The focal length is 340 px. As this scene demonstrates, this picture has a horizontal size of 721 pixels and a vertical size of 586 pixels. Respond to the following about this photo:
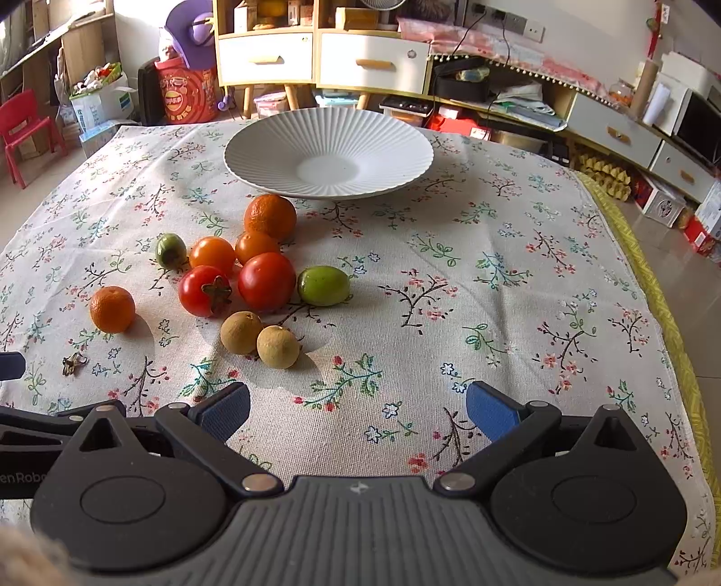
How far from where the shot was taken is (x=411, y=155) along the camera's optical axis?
1.017 feet

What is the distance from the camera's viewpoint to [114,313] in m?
0.187

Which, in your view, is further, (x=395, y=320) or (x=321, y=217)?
(x=321, y=217)

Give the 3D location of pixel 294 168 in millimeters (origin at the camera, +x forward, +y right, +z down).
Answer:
(325, -66, -143)

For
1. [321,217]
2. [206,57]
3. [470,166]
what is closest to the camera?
[321,217]

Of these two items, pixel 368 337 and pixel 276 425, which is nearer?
pixel 276 425

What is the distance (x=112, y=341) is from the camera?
0.198m

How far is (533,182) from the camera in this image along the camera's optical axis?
0.363 m

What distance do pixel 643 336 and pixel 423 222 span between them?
0.756 ft

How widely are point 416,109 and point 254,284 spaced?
1.098 meters

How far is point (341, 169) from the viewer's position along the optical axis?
333 millimetres

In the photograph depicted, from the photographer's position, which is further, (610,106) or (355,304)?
(610,106)

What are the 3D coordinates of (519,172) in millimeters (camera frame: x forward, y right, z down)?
(372, 209, -172)

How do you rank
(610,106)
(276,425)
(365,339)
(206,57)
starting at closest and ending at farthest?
1. (276,425)
2. (365,339)
3. (610,106)
4. (206,57)

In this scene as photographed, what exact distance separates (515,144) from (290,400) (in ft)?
4.151

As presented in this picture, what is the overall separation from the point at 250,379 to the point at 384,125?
0.312 meters

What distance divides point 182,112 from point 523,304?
1.467 metres

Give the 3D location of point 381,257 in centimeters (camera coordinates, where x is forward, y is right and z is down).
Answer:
(25.6, 1.8, -3.8)

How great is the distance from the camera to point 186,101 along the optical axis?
1068 millimetres

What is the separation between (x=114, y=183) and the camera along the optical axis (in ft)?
1.049

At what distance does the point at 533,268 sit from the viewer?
25.6 cm

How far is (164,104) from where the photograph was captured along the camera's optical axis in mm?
1089

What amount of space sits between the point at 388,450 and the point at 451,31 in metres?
1.209
